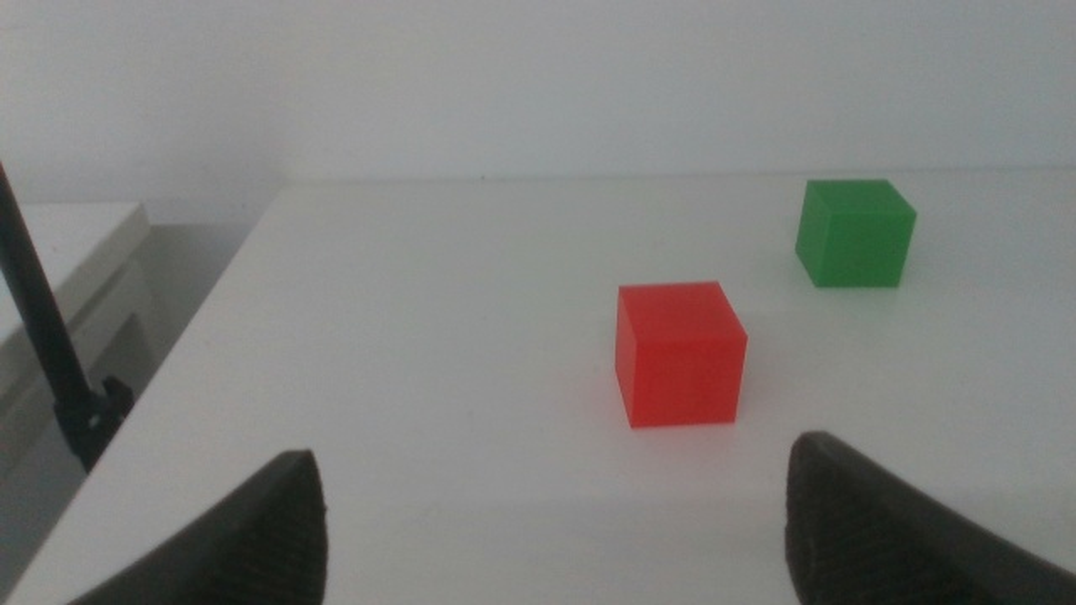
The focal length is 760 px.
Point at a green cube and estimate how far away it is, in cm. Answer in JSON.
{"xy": [858, 219], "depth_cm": 45.1}
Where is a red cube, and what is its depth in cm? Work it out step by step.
Position in the image: (681, 336)
Opposite edges: (678, 285), (683, 424)
Span in the image = √((683 − 678)² + (424 − 285)²) = 139 px
Real span ≈ 6.8 cm
Distance = focal length × real span ÷ span in the image = 760 × 6.8 ÷ 139 = 37.2 cm
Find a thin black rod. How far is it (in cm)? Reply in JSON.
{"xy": [24, 274], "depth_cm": 41.2}
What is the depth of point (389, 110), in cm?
60.5
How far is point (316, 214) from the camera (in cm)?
60.0
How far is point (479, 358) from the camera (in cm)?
41.8
